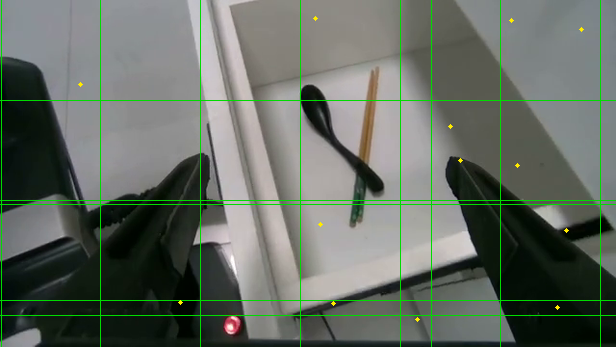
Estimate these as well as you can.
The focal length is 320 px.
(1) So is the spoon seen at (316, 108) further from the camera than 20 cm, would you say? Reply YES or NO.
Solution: YES
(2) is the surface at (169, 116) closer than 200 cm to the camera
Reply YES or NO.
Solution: YES
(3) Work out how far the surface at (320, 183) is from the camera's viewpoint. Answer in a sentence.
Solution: The range from the camera to the surface at (320, 183) is 39.6 cm.
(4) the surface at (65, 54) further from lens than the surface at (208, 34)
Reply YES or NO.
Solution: YES
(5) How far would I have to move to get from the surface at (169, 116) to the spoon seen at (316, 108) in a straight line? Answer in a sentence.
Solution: The Euclidean distance from the surface at (169, 116) to the spoon seen at (316, 108) measures 68.0 cm.
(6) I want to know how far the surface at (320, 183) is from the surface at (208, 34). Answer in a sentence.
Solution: The straight-line distance between the surface at (320, 183) and the surface at (208, 34) is 20.7 cm.
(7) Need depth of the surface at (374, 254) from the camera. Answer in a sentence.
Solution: The surface at (374, 254) appears at a camera distance of 35.7 cm.
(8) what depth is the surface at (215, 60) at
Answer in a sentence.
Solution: Looking through the camera, the surface at (215, 60) is about 28.8 cm away.
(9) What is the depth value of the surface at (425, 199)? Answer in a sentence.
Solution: The distance between the lens and the surface at (425, 199) is 38.0 cm.
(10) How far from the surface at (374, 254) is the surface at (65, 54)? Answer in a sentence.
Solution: The Euclidean distance from the surface at (65, 54) to the surface at (374, 254) measures 124.2 cm.
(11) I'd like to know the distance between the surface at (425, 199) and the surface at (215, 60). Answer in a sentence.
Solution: The distance separating the surface at (425, 199) and the surface at (215, 60) is roughly 27.9 cm.
